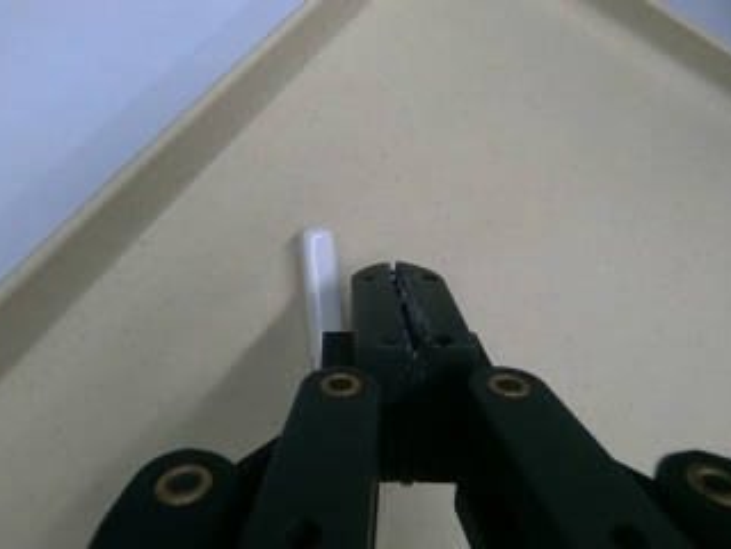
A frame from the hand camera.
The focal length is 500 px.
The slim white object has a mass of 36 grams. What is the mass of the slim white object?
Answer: 36 grams
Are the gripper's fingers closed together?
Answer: Yes, the two fingers are pressed together.
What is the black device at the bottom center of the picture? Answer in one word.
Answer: Gripper
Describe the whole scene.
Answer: A black robotic gripper with brass-colored rings at its joints reaches over a beige, speckled tray. A slim white object lies on the tray just to the left of the gripper's fingers, partly hidden by it. A pale bluish surface is visible beyond the tray's raised edge.
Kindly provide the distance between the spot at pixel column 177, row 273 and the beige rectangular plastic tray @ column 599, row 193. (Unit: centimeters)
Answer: 11.9 cm
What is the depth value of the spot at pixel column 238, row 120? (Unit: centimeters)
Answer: 12.3 cm
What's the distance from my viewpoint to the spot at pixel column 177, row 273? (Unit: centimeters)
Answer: 11.0 cm
